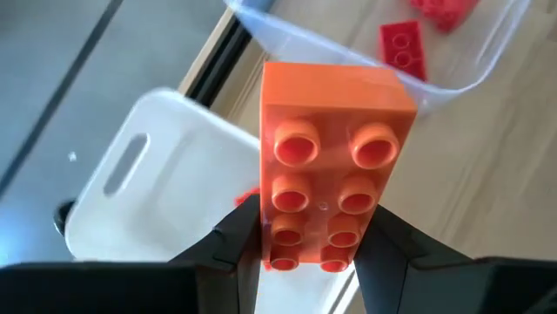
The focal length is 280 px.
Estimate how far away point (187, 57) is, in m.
1.293
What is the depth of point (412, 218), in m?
0.230
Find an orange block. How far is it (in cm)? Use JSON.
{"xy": [335, 166], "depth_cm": 6.4}
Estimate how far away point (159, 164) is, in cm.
26.1
